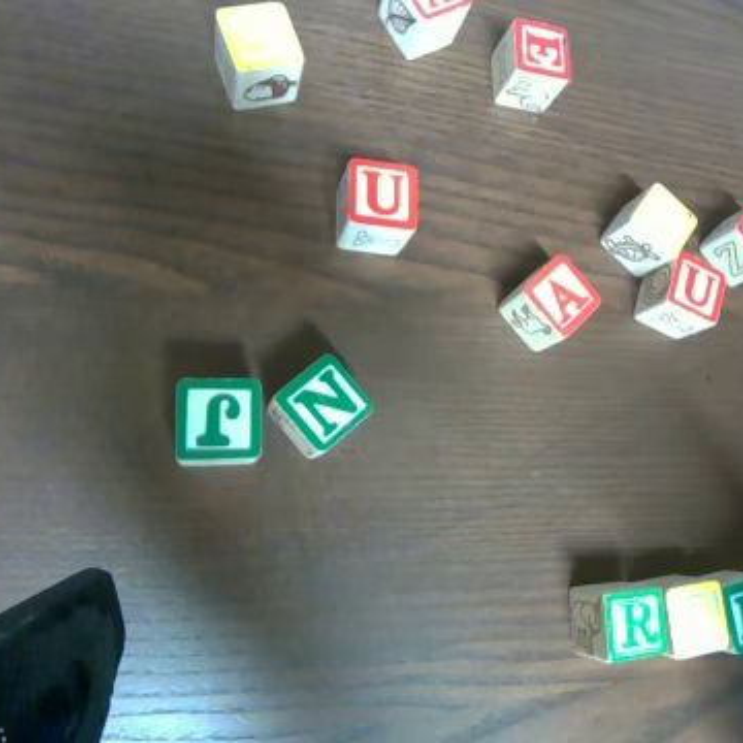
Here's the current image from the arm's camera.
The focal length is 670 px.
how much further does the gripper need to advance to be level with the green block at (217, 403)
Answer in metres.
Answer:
0.147
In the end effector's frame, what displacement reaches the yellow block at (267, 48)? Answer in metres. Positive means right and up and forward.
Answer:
(-0.073, 0.071, 0.244)
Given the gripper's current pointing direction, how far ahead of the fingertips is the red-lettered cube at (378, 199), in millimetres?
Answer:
219
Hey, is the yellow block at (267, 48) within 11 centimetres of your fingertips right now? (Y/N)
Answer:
N
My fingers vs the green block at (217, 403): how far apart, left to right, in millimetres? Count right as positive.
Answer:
-82
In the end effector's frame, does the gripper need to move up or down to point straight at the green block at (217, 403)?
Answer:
down
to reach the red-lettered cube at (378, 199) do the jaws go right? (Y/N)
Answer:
N
